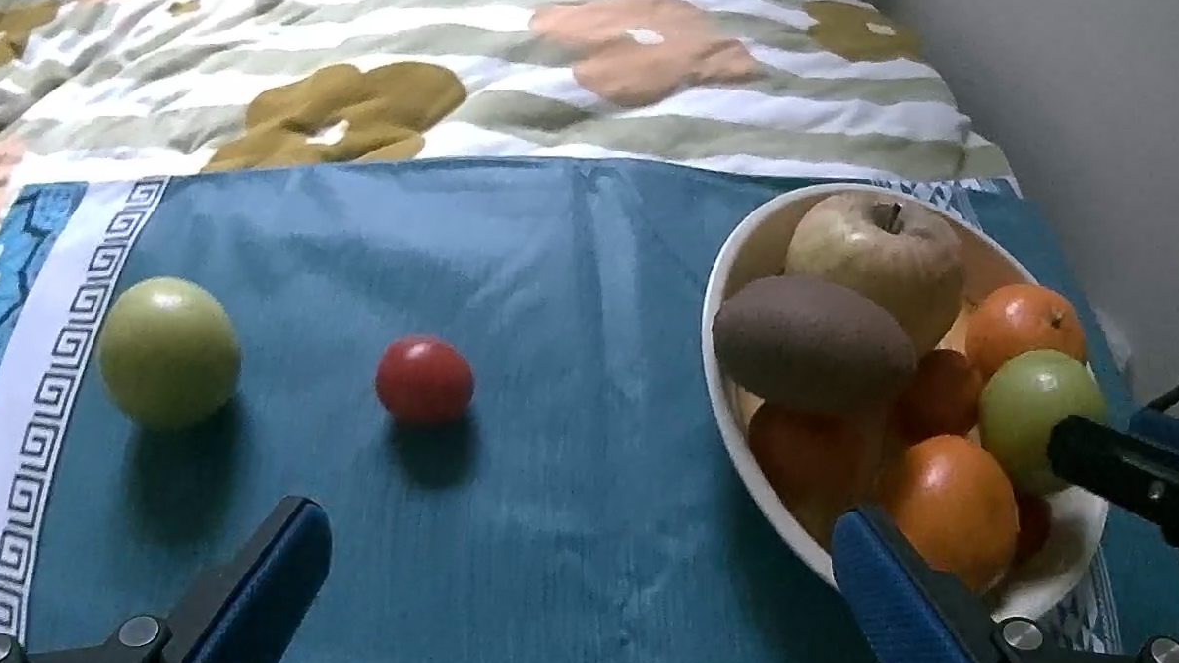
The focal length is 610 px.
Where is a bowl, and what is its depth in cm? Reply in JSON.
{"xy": [754, 252], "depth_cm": 23.0}
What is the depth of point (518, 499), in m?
0.196
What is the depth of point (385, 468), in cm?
19.7
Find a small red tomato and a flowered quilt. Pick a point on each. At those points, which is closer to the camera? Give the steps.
Small red tomato: at (420, 381), depth ≈ 19.2 cm
Flowered quilt: at (420, 34), depth ≈ 66.6 cm
Depths: 19.2 < 66.6
Closer: small red tomato
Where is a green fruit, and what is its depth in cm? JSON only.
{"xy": [169, 354], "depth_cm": 16.6}
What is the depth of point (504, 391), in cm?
21.8
